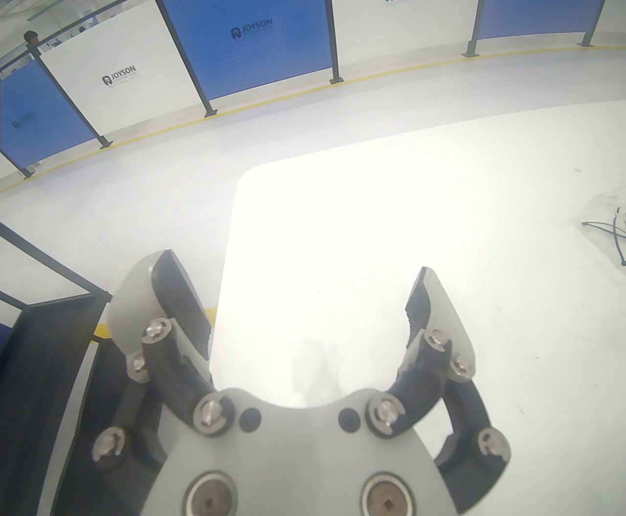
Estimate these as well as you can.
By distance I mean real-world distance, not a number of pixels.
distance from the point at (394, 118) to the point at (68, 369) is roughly 240.3 cm
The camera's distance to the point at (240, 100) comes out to 274.1 cm.
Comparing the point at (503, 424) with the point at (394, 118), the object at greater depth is the point at (394, 118).
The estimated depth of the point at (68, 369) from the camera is 57.6 cm.
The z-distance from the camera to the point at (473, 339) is 21.3 cm.
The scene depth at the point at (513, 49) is 224.1 cm.
